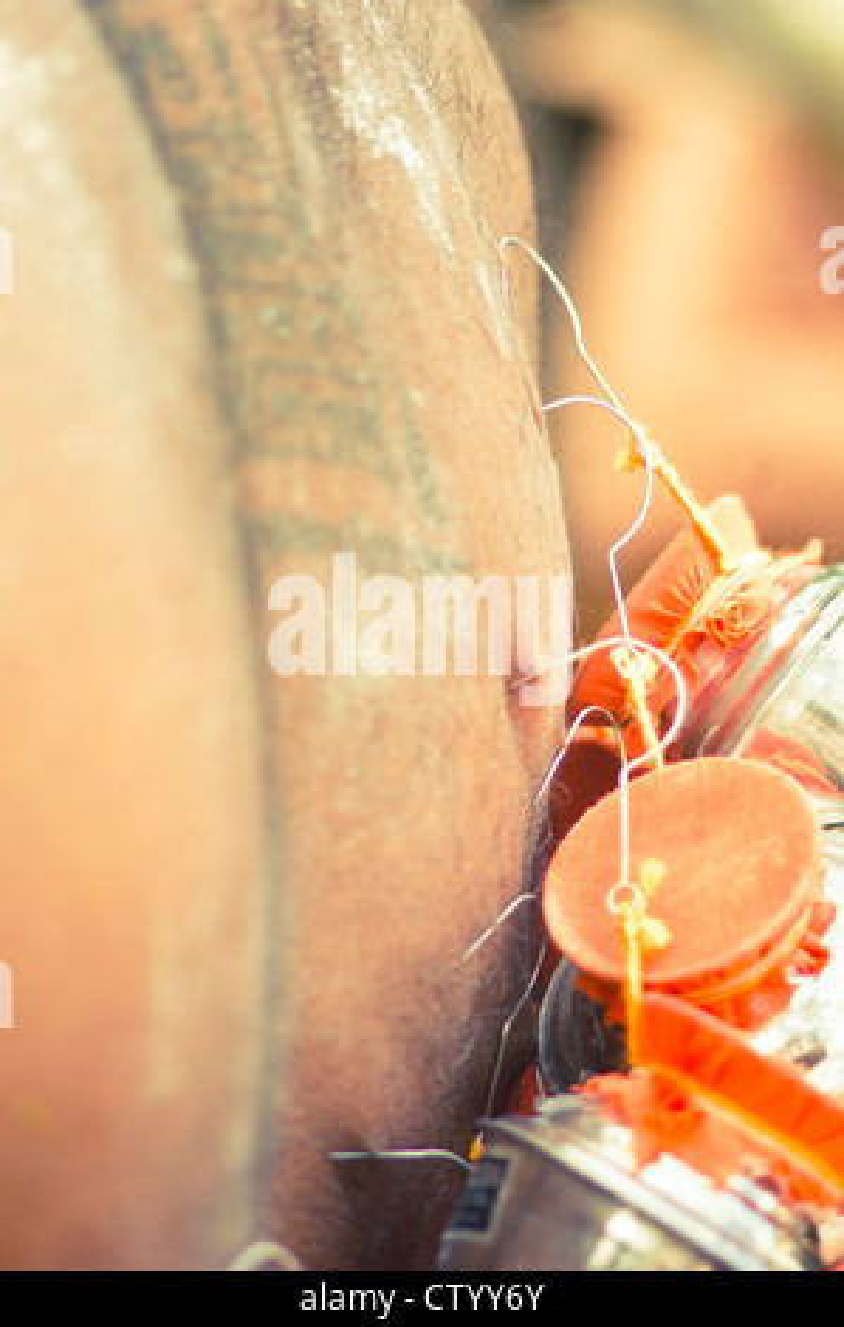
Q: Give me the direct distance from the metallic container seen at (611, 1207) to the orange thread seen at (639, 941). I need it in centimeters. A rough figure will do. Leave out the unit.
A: 5
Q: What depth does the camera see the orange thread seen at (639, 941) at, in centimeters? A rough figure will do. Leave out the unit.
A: 28
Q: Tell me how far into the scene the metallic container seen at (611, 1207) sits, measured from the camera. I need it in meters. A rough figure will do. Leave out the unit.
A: 0.26
